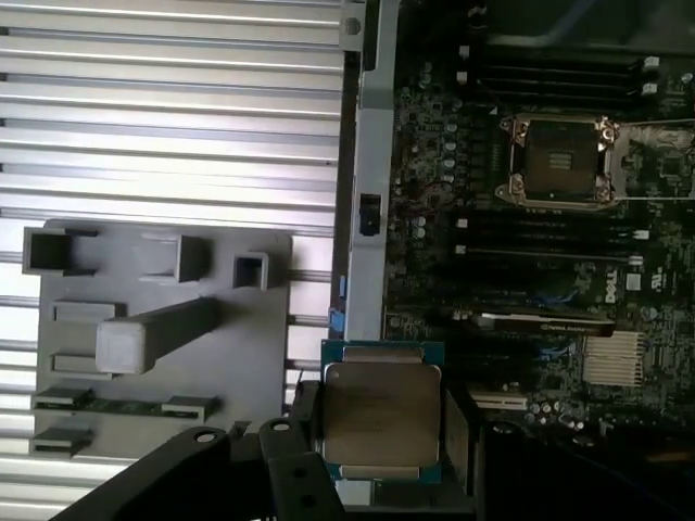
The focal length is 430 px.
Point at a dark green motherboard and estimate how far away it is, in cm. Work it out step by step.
Location: (434, 218)
Edges: (539, 51), (539, 427)
Span in the image = 427 - 51 = 376 px
Physical span: about 31.0 cm
Depth = focal length * physical span / span in the image = 430 * 31.0 / 376 = 35.5 cm
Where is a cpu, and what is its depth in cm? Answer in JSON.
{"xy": [379, 410], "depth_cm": 15.6}
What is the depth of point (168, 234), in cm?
33.6
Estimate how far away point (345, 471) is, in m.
0.16
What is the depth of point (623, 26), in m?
0.32
